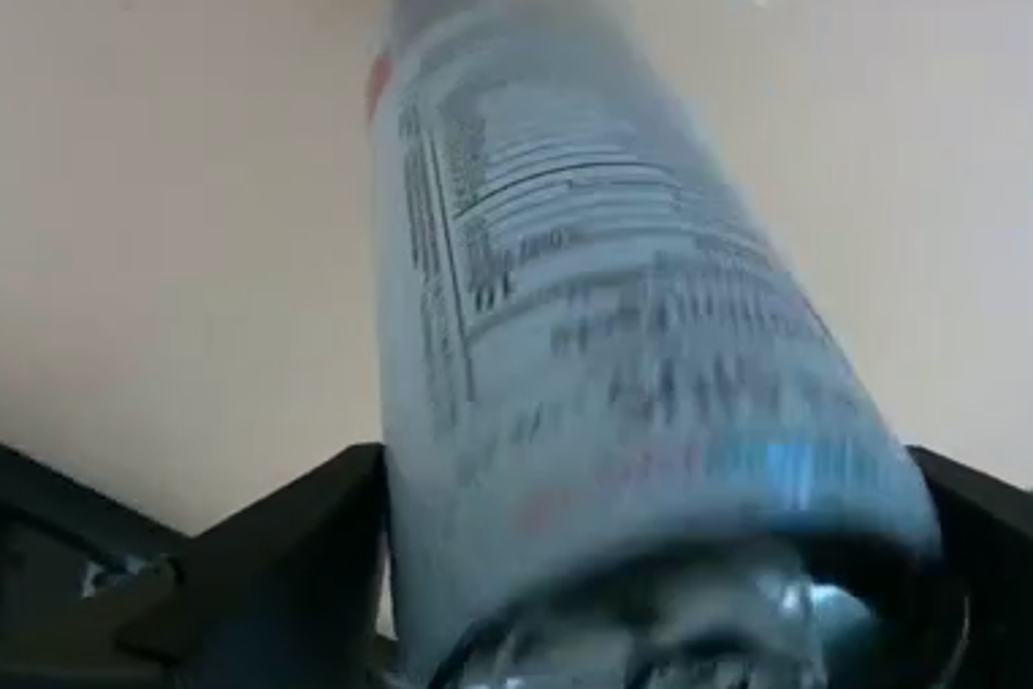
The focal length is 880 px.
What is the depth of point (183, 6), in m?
0.192
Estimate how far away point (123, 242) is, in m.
0.224
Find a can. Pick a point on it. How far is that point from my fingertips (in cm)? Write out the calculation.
Where the fingertips would meet: at (639, 487), depth ≈ 11.0 cm
Can: at (679, 600), depth ≈ 7.4 cm
Ahead = object depth - fingertip depth = 7.4 - 11.0 = -3.6 cm
Right of the fingertips ≈ 0.0 cm
Down from the fingertips ≈ 0.3 cm
Straight-line distance = √(ahead² + right² + down²) = √((-3.6)² + 0.0² + 0.3²) = 3.6 cm
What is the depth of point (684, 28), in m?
0.237
